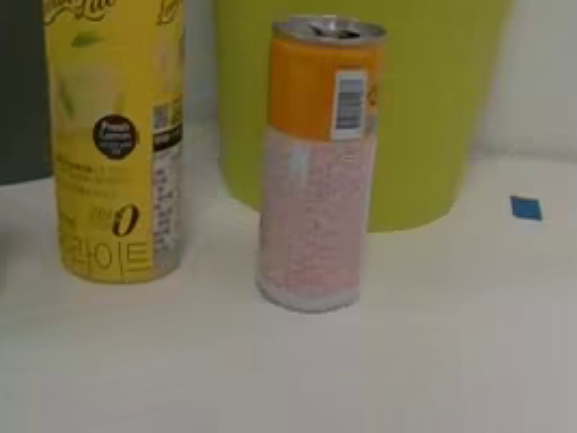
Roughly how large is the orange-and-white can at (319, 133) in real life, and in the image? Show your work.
Actual size ≈ 14.1 cm
Edge pixels: (305, 311), (330, 15)
Apparent size = √((330 − 305)² + (311 − 15)²) = 297 px
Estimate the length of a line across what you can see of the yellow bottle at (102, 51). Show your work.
Actual size ≈ 6.1 cm
Edge pixels: (45, 54), (180, 49)
Apparent size = √((180 − 45)² + (54 − 49)²) = 135 px
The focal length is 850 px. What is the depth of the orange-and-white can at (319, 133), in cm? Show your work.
Distance = focal length × actual size / apparent size = 850 × 14.1 / 297 = 40.4 cm
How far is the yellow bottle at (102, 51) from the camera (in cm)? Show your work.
Distance = focal length × actual size / apparent size = 850 × 6.1 / 135 = 38.4 cm
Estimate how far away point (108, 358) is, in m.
0.373
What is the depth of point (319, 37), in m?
0.361
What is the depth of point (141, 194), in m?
0.406
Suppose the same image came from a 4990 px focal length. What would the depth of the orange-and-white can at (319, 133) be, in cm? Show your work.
Distance = focal length × actual size / apparent size = 4990 × 14.1 / 297 = 236.9 cm
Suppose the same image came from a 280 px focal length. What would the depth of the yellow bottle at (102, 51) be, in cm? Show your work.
Distance = focal length × actual size / apparent size = 280 × 6.1 / 135 = 12.7 cm
